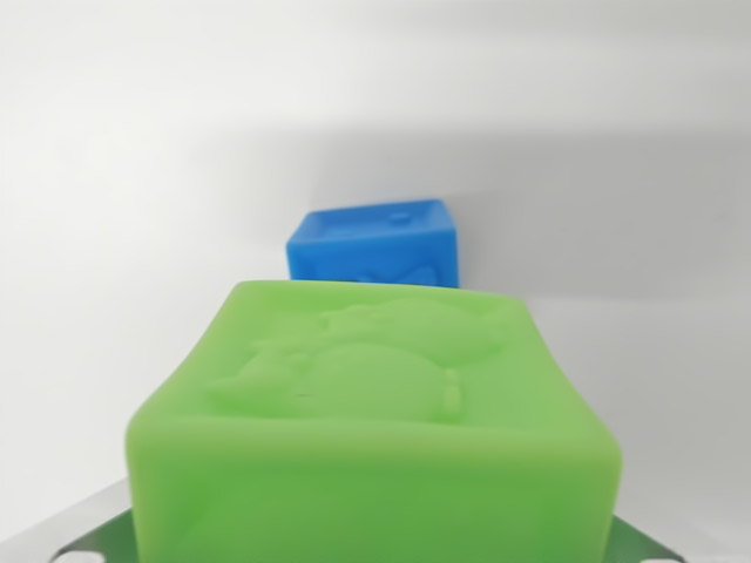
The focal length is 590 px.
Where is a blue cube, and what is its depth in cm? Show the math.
Position in the image: (390, 243)
Endpoints: (288, 243), (455, 243)
Size in pixels = 455 - 288 = 167 px
Actual size ≈ 5.3 cm
Depth = focal length × actual size / size in pixels = 590 × 5.3 / 167 = 18.7 cm
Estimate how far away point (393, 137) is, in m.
0.23
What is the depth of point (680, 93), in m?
0.22
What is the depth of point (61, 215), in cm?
23.6
